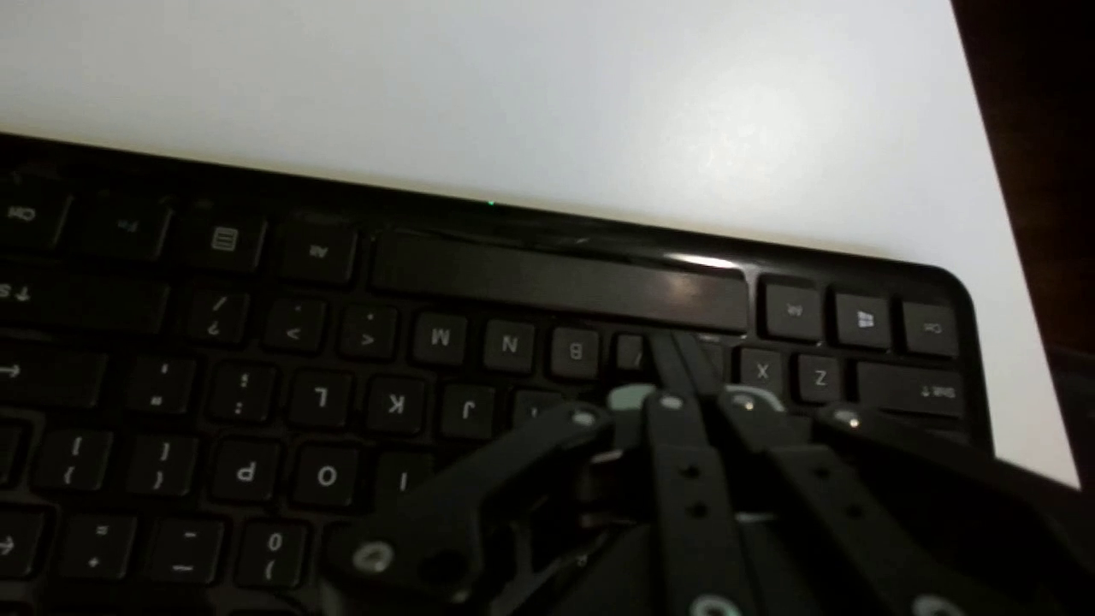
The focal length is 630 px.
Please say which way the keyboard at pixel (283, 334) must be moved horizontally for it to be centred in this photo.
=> right
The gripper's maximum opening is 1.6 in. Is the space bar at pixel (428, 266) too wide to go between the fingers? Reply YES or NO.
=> NO.
